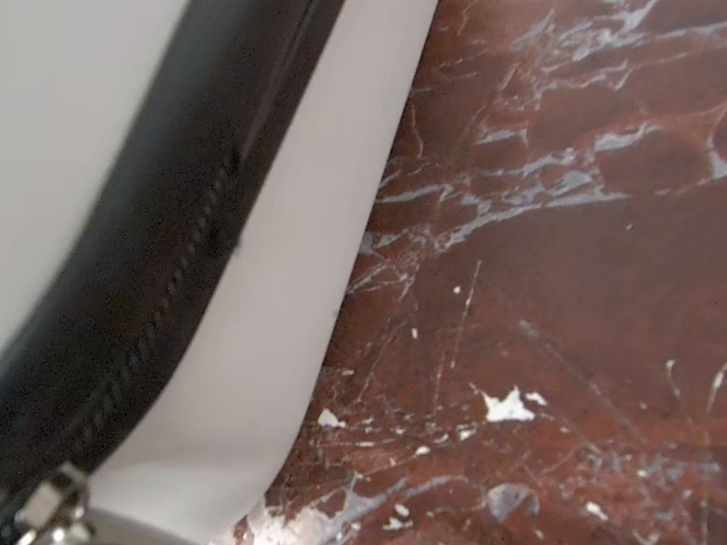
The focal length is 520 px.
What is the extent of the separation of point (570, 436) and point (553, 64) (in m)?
0.130

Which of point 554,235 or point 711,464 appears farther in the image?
point 554,235

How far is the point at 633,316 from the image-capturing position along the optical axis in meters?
0.160

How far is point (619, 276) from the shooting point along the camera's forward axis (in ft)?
0.546

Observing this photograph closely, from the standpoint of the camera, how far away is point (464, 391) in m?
0.157

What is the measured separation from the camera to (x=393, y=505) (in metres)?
0.144

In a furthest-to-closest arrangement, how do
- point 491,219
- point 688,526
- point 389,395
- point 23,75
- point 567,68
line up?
point 567,68, point 491,219, point 389,395, point 688,526, point 23,75

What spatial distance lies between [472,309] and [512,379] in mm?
24

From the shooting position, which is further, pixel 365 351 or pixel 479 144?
pixel 479 144

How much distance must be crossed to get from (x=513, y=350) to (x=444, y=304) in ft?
0.079

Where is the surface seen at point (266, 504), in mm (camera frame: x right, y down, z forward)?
(-29, 65, 150)

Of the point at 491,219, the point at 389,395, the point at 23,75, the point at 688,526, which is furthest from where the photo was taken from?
the point at 491,219

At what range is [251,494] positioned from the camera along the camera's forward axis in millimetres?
143

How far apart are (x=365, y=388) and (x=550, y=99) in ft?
0.388

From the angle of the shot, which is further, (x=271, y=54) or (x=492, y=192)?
(x=492, y=192)

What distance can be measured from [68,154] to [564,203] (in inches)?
6.18

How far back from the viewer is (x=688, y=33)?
207 mm

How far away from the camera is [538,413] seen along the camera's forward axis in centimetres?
15.0

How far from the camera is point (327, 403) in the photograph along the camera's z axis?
0.537 feet

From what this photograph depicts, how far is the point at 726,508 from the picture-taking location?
133 millimetres

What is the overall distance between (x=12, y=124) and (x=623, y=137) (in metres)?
0.183

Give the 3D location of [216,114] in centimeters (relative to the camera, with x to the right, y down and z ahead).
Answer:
(-2.0, -2.0, 7.0)

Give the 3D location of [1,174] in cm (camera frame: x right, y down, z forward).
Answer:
(-4.2, -1.1, 5.5)
